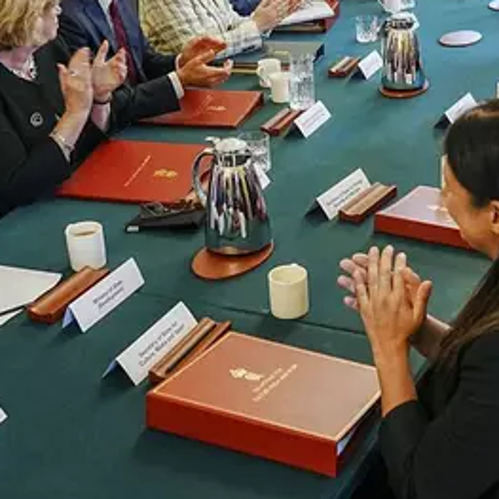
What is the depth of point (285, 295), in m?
1.56
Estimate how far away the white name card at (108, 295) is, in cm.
162.3
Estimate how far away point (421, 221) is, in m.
1.85
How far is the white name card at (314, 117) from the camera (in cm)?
246.7
